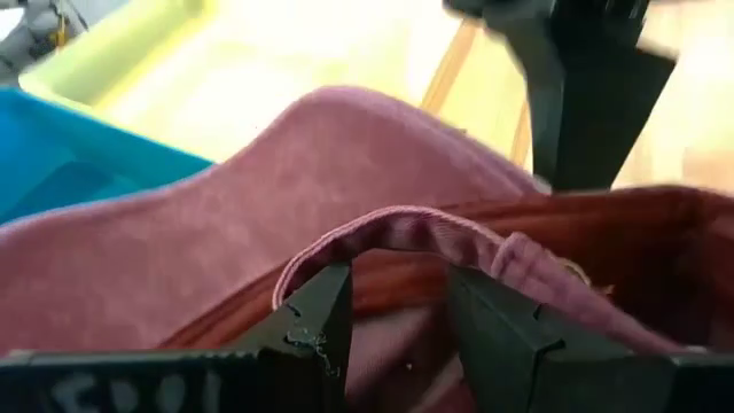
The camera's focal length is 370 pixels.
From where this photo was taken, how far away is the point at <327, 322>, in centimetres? 6.9 cm.
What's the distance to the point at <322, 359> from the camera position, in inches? 2.6 in.
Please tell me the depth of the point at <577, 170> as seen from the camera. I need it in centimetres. 11.1 cm.
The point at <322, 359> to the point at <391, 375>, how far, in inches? 2.1 in.
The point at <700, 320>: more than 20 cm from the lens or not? No.
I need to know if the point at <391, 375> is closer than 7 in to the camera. Yes.
